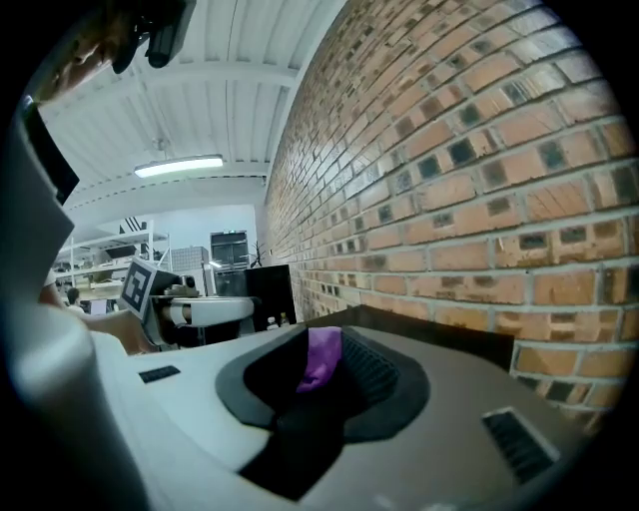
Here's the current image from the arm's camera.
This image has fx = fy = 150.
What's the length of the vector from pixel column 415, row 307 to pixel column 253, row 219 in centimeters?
398 cm
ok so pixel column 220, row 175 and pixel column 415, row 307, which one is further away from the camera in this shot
pixel column 220, row 175
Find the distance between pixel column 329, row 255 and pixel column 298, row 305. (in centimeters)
82 cm
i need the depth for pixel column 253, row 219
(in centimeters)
363 cm
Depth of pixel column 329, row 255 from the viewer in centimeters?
66 cm
